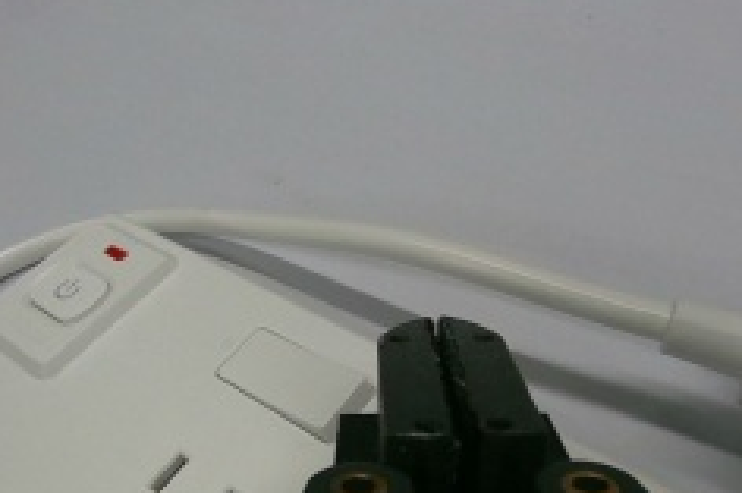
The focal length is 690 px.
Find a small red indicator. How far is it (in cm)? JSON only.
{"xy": [117, 249], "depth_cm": 15.5}
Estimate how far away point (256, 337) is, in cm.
13.4
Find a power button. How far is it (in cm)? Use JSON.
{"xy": [70, 293], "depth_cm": 14.8}
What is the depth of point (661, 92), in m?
0.210
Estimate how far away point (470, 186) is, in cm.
19.3
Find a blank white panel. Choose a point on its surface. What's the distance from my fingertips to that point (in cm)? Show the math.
Where the fingertips would meet: pixel (430, 372), depth: about 11.2 cm
Blank white panel: pixel (293, 378), depth: about 12.6 cm
Ahead = object depth - fingertip depth = 12.6 - 11.2 = 1.4 cm
Right of the fingertips: about -2.4 cm
Down from the fingertips: about 0.2 cm
Distance = sqrt(ahead^2 + right^2 + down^2) = sqrt(1.4^2 + (-2.4)^2 + 0.2^2) = 2.8 cm
